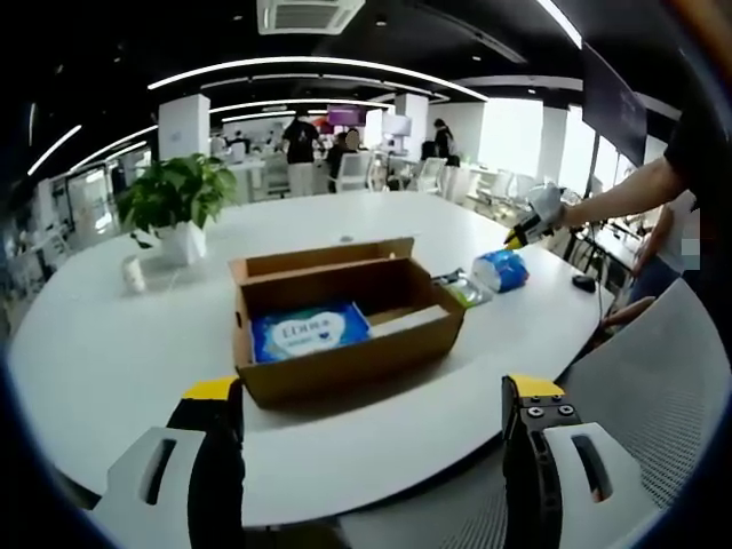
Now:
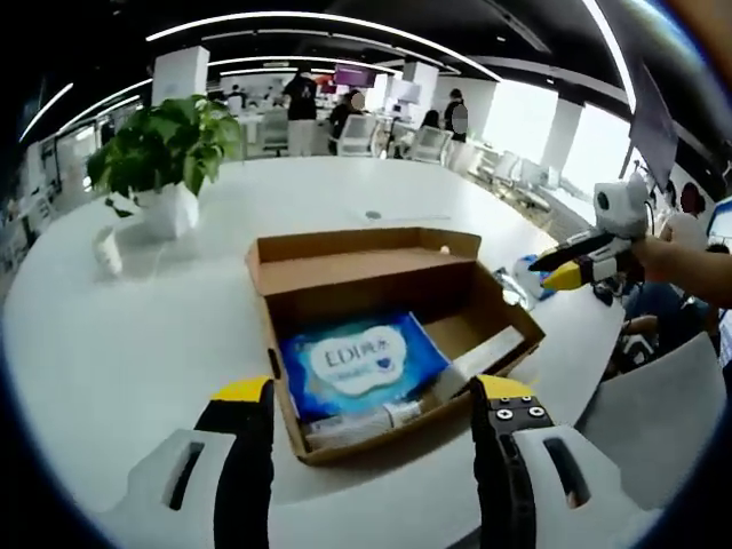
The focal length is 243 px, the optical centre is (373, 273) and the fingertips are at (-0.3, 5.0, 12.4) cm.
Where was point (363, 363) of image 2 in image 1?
[309, 335]
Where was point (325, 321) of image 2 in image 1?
[288, 309]
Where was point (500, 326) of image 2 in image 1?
[426, 306]
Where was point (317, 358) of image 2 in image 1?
[277, 332]
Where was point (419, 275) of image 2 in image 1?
[357, 270]
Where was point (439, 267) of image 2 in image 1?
[375, 263]
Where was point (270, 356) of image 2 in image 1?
[238, 321]
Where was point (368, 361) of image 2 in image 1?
[313, 334]
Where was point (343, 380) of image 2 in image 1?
[292, 346]
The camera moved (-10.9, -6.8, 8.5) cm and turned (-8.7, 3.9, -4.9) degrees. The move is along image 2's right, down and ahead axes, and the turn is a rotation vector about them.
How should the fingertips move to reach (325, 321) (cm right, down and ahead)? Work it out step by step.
Same point in image 1: (288, 309)
Lens distortion: small
Corrected for the turn = (288, 309) rotated by (8.7, -3.9, 4.9) degrees = (269, 264)
Parallax in y = 264 - 321 = -57 px
Pixels from centre = 264 - 273 = -9 px
Depth = (focal length * move down - pixels from centre * move ahead) / parallax = (243 * (-6.8) - (-9) * 8.5) / (-57) = (-1652.4 - (-76.5)) / (-57) = -1575.9 / (-57) = 27.6 cm
Right of the camera ≈ -5.7 cm
Down from the camera ≈ 5.6 cm
Offset = (right, down, depth) - fingertips = (-5.7, 5.6, 27.6) - (-0.3, 5.0, 12.4) = (-5.4, 0.6, 15.2) cm
Between the fingers? no
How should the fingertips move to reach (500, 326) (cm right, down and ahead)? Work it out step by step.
Same point in image 1: (426, 306)
Lens distortion: too large to triangulate
Depth ≈ 29.9 cm
Right of the camera ≈ 17.6 cm
Down from the camera ≈ 7.4 cm
Offset = (right, down, depth) - fingertips = (17.6, 7.4, 29.9) - (-0.3, 5.0, 12.4) = (17.9, 2.4, 17.5) cm
Between the fingers? no
